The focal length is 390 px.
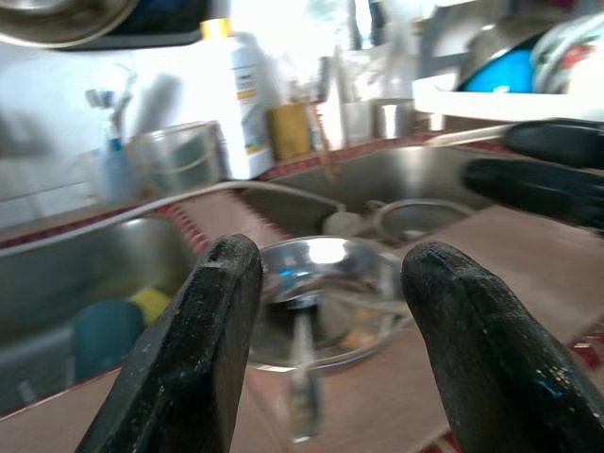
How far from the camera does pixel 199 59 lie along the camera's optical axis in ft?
1.762

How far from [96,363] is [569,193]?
1.429 ft

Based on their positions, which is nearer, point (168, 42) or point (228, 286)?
point (228, 286)

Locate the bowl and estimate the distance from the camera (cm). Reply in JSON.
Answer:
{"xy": [373, 274], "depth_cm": 27.8}

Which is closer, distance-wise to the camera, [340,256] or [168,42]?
[340,256]

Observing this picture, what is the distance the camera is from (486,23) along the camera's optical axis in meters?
0.781

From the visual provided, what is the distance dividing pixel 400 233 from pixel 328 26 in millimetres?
343

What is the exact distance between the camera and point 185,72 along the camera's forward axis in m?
0.582

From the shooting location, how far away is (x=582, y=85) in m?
0.494

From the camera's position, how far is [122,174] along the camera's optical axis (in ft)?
1.717

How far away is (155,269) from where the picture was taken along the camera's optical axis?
0.547 m

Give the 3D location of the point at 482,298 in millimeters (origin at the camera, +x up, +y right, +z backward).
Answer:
(-14, 33, -70)

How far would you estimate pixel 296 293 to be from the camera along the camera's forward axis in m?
0.274

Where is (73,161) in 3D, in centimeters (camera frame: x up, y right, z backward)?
(9.1, -33.3, -54.4)

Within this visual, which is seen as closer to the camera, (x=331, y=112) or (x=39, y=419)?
(x=39, y=419)

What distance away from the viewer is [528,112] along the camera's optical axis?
1.773 ft

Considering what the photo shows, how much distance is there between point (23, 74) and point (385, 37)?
0.474 m

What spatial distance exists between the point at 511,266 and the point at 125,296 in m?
0.492
